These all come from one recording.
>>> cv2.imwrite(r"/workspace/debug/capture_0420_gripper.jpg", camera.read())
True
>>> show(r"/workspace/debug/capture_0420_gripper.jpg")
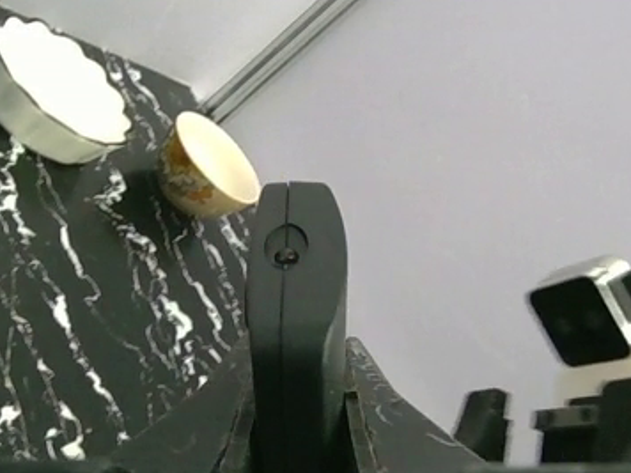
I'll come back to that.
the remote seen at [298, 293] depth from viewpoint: 8.9 cm
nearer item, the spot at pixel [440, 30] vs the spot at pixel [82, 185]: the spot at pixel [82, 185]
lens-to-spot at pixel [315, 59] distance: 93.3 cm
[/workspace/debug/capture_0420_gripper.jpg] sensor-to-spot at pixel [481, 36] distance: 83.4 cm
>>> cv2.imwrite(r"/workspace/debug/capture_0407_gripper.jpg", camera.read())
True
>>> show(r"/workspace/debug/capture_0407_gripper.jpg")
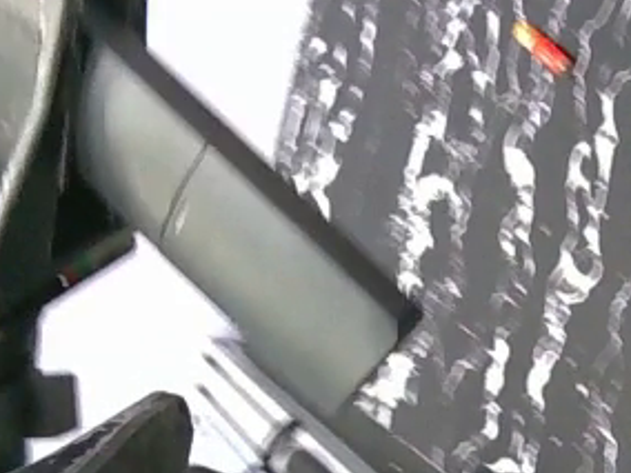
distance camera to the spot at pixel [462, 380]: 47.8 cm
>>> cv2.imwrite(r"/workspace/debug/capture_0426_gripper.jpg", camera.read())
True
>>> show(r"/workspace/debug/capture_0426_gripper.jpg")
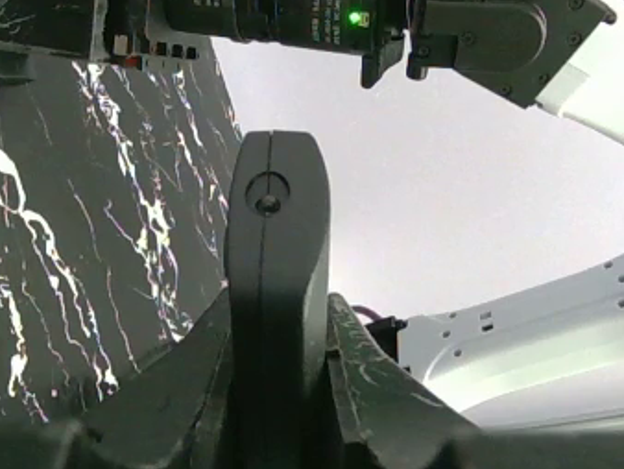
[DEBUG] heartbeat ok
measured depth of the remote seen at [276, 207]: 9.4 cm
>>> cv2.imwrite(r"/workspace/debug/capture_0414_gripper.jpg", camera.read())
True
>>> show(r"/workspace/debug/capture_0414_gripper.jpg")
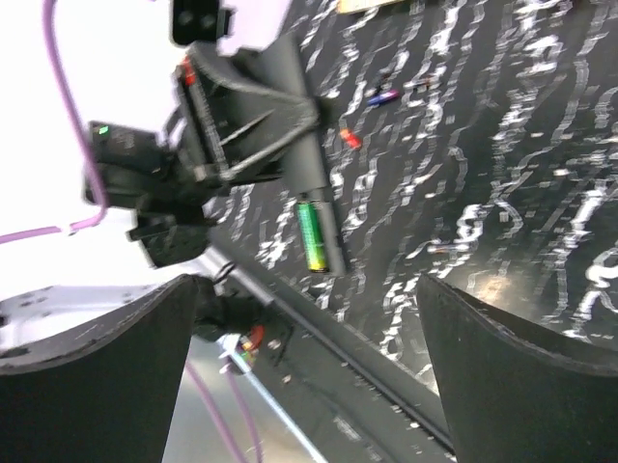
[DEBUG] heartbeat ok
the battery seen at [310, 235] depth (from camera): 23.9 cm
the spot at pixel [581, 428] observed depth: 6.1 cm
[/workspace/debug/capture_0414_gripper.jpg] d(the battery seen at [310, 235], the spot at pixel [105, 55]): 60.0 cm
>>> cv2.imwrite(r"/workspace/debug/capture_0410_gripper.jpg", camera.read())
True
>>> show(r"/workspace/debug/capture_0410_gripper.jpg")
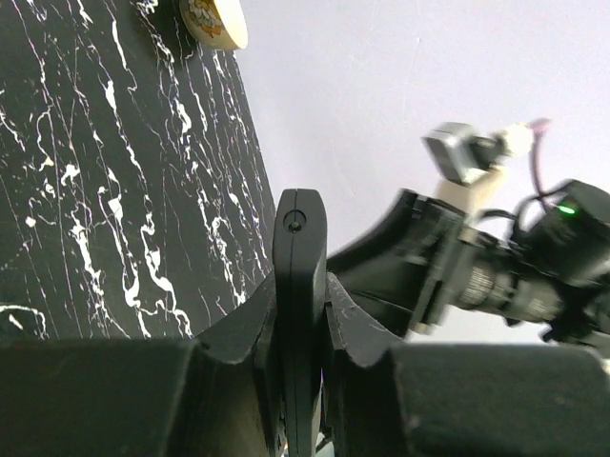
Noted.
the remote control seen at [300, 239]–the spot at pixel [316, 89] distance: 70.1 cm
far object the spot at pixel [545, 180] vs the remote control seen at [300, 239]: the spot at pixel [545, 180]
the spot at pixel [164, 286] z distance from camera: 36.0 cm
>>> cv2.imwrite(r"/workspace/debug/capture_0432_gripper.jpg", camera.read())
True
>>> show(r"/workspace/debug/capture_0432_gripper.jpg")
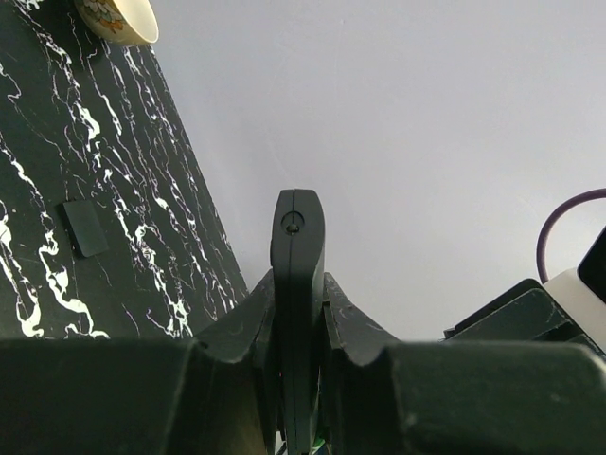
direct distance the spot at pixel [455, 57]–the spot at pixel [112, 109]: 57.5 cm
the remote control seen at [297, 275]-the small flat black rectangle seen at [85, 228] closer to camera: the remote control
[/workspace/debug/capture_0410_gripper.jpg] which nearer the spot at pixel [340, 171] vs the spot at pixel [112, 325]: the spot at pixel [112, 325]
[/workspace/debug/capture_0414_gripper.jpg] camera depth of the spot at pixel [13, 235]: 35.4 cm
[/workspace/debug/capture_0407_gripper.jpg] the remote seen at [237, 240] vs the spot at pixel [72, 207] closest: the remote seen at [237, 240]
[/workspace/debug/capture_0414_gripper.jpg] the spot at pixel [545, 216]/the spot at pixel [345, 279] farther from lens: the spot at pixel [345, 279]
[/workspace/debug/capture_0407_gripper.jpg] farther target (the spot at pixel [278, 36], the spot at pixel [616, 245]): the spot at pixel [278, 36]
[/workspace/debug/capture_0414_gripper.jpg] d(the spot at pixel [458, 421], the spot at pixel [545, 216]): 32.3 cm
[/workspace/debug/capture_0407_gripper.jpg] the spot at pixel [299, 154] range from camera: 71.0 cm
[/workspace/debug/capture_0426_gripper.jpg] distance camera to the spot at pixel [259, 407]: 9.5 cm
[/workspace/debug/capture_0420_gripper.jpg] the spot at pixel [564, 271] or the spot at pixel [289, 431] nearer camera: the spot at pixel [289, 431]
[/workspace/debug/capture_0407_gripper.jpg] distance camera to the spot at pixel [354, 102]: 64.2 cm
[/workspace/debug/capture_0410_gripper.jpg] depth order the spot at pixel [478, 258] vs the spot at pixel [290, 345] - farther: the spot at pixel [478, 258]
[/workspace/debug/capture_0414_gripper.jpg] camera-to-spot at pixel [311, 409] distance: 51.1 cm
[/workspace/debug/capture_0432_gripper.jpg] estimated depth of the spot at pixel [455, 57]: 65.9 cm
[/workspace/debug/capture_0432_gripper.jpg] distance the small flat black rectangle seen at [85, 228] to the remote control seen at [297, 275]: 35.4 cm
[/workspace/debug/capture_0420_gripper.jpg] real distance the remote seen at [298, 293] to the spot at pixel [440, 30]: 82.6 cm
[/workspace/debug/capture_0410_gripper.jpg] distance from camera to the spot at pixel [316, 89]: 73.4 cm
